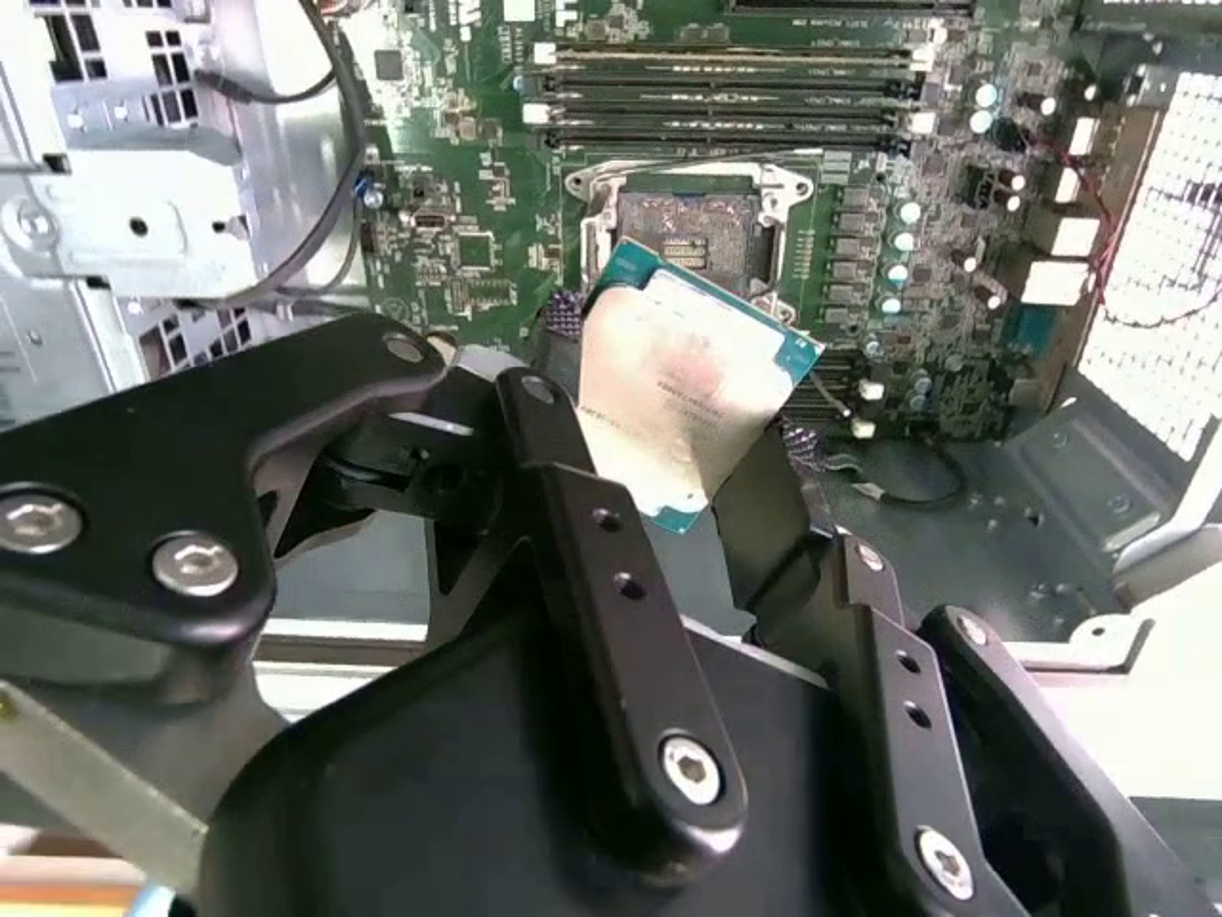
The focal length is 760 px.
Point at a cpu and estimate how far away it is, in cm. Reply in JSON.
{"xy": [682, 394], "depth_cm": 14.6}
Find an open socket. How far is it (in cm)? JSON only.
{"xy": [682, 205], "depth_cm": 31.8}
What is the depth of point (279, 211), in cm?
34.1
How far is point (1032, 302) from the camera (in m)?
0.307
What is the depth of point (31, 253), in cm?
25.6
